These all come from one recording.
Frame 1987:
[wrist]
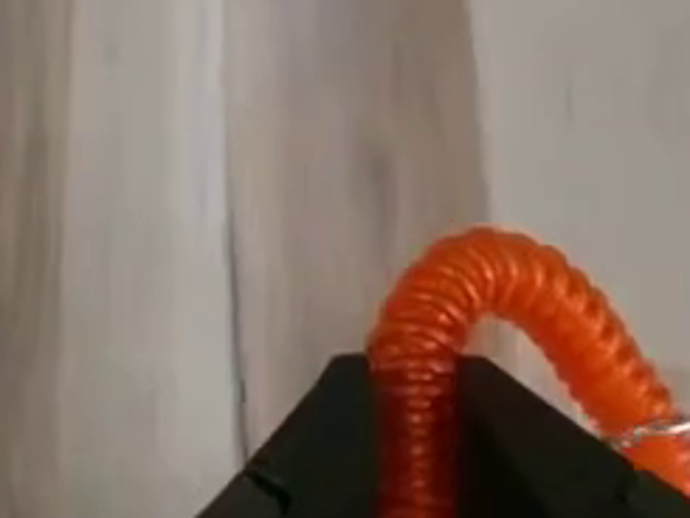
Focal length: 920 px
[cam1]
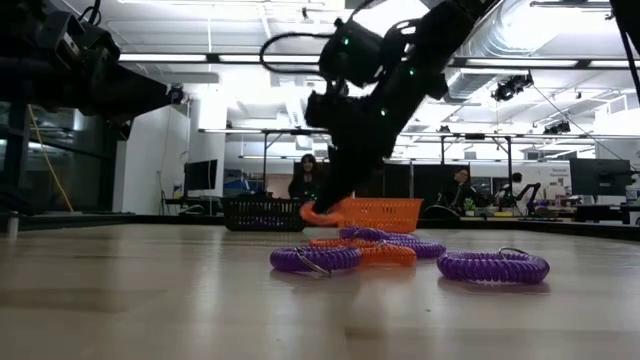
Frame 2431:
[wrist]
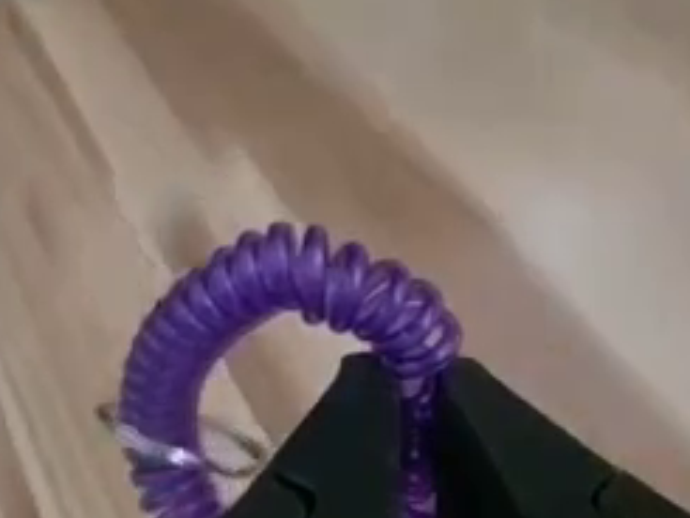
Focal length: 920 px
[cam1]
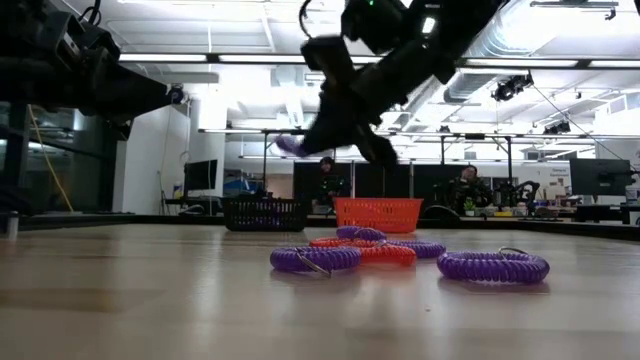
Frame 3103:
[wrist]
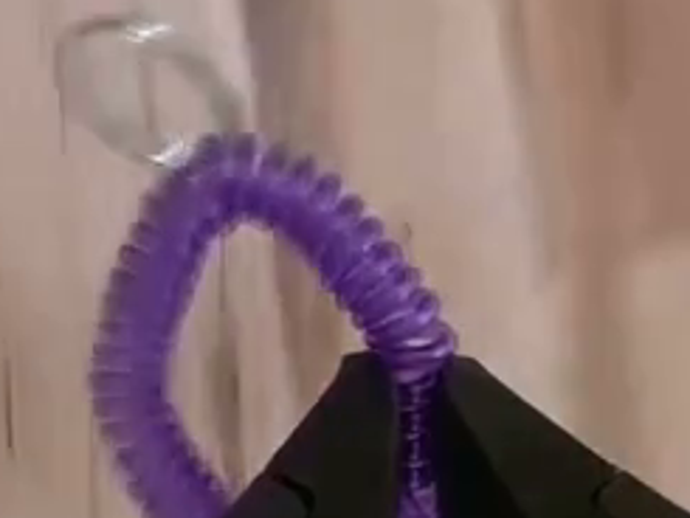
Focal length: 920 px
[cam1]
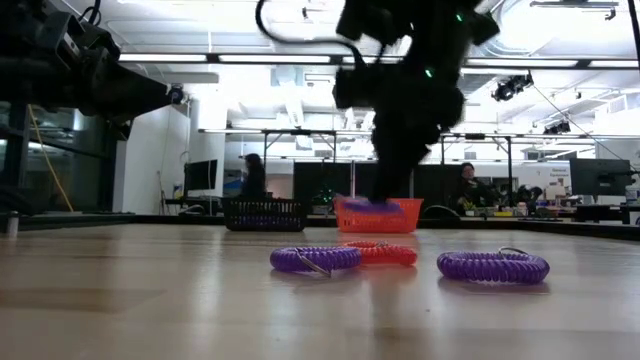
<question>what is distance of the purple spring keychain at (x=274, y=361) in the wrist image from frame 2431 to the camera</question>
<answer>Roughly 264 mm from the viewpoint.</answer>
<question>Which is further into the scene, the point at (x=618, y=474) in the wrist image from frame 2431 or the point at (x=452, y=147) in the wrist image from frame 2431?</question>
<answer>The point at (x=452, y=147) in the wrist image from frame 2431 lies farther out.</answer>
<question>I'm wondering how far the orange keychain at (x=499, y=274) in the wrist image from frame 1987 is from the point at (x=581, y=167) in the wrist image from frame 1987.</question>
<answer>I get 39 mm.</answer>
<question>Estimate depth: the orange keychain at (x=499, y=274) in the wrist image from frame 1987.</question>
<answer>Close to 125 mm.</answer>
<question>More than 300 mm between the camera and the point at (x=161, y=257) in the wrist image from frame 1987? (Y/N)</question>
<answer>N</answer>
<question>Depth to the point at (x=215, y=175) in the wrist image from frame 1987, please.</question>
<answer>The point at (x=215, y=175) in the wrist image from frame 1987 sits about 155 mm away.</answer>
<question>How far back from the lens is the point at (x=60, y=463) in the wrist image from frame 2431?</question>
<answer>Estimated at 305 mm.</answer>
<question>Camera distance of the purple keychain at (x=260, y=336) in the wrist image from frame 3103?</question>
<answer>Roughly 151 mm from the viewpoint.</answer>
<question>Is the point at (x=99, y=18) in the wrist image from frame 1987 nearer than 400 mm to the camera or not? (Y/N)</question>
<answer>Y</answer>
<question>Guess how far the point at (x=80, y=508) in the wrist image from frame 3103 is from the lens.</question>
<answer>The camera is 147 mm from the point at (x=80, y=508) in the wrist image from frame 3103.</answer>
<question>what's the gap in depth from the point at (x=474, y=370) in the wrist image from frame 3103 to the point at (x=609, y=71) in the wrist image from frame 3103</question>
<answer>57 mm behind.</answer>
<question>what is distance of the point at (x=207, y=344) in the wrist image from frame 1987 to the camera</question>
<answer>I'd estimate 148 mm.</answer>
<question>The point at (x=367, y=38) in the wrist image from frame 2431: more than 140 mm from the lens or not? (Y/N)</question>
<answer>Y</answer>
